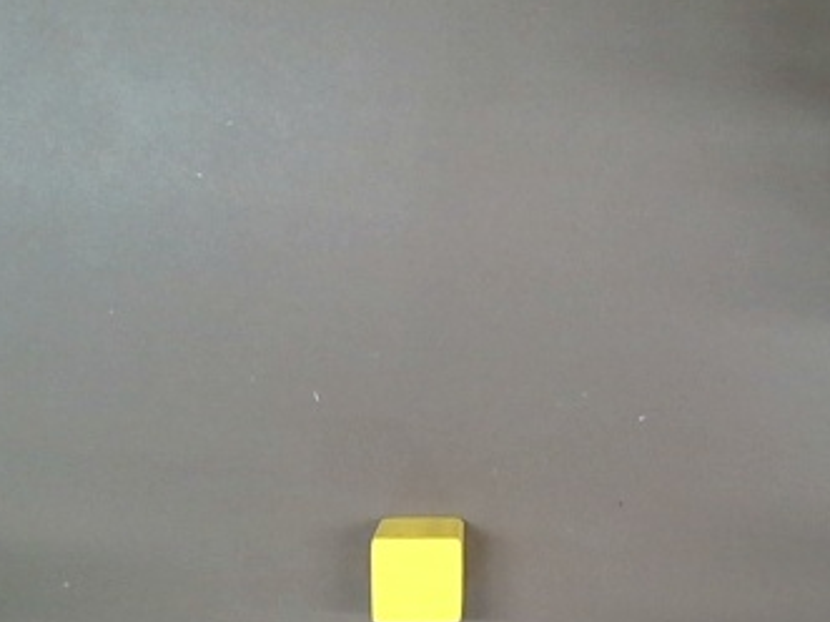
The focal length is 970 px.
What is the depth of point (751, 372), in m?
0.56
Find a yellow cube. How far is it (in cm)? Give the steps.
Location: (417, 553)
Opposite edges: (372, 571), (462, 571)
Span in the image = 462 - 372 = 90 px
Physical span ≈ 4.9 cm
Depth = focal length × physical span / span in the image = 970 × 4.9 / 90 = 52.8 cm
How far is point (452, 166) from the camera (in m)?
0.55
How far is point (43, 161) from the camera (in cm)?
55.4
